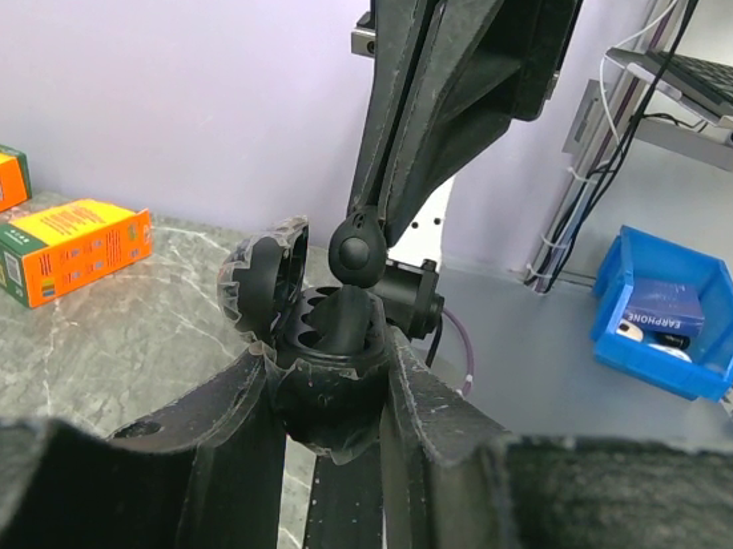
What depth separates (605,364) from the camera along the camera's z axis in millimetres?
682

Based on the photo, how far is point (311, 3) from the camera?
64.8cm

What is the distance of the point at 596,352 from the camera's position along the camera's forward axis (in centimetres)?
66.9

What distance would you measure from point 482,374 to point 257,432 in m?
0.56

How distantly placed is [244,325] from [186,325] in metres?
0.51

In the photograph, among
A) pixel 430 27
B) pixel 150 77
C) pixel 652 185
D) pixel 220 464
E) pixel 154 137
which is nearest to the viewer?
pixel 220 464

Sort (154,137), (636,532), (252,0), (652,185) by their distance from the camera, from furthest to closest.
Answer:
1. (652,185)
2. (154,137)
3. (252,0)
4. (636,532)

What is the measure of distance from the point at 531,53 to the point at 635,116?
0.60 meters

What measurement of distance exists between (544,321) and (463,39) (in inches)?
25.93

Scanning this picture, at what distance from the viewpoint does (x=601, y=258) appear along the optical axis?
87.5 centimetres

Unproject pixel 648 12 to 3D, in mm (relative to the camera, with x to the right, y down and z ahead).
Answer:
(348, -324, 640)

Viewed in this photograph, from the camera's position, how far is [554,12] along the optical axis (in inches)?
6.34

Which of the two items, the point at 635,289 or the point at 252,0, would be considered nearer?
the point at 252,0

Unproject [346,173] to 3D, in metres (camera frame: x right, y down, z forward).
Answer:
(-0.029, -0.149, 0.767)

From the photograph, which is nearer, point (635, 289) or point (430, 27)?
point (430, 27)

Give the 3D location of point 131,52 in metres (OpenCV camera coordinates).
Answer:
(-0.317, -0.299, 0.691)

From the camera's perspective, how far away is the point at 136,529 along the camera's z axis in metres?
0.05

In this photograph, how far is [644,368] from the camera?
653 millimetres

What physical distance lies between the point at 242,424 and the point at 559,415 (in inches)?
22.73

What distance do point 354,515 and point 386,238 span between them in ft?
1.17

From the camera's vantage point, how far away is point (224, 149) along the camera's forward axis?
75.7 centimetres

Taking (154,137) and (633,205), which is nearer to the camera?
(154,137)

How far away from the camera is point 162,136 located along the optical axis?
2.465 feet
